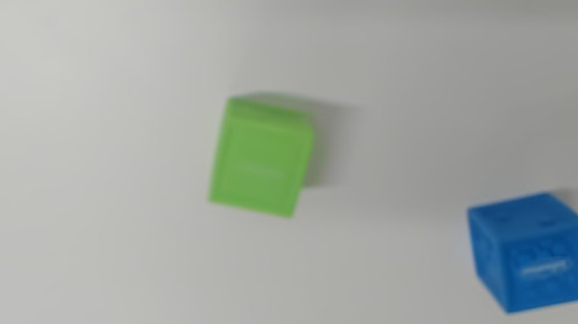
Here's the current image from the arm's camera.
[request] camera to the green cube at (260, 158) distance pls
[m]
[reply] Around 0.371 metres.
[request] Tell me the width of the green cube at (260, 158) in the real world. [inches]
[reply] Just about 2.2 inches.
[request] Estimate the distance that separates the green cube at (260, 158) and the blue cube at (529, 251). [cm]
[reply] About 17.4 centimetres, straight-line.
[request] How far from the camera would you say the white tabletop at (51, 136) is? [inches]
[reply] Estimated at 16.7 inches.
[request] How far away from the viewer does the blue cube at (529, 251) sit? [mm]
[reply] 383 millimetres from the camera.
